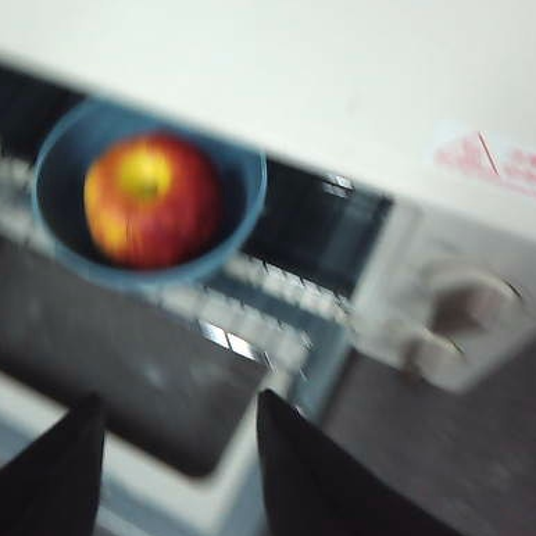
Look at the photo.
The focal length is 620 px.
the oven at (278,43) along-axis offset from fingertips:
6 inches
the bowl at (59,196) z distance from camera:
13 inches
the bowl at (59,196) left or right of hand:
left
